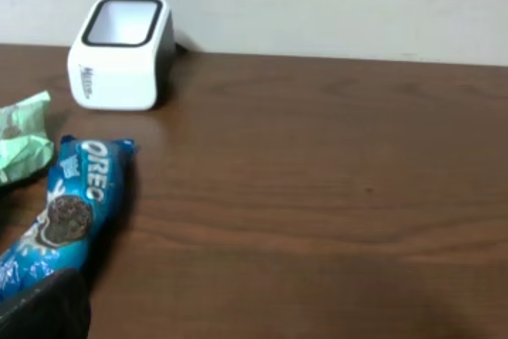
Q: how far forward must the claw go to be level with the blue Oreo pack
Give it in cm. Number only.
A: 19.7
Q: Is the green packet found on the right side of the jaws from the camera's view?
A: Nope
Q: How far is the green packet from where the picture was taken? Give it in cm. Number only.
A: 35.5
